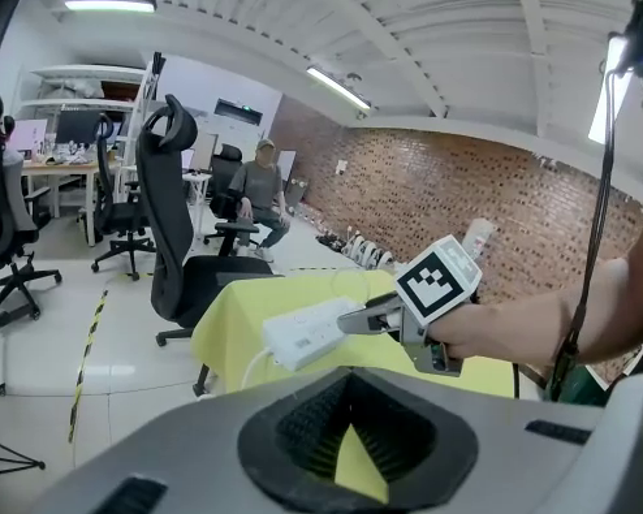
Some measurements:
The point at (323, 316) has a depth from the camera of 13.6 inches.
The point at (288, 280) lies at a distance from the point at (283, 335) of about 8.9 inches.
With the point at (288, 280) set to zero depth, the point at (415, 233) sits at 88.5 inches.
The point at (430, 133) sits 100.8 inches from the camera.
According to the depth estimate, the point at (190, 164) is 69.8 inches from the camera.
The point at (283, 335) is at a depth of 10.9 inches.
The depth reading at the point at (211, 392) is 31.2 inches.
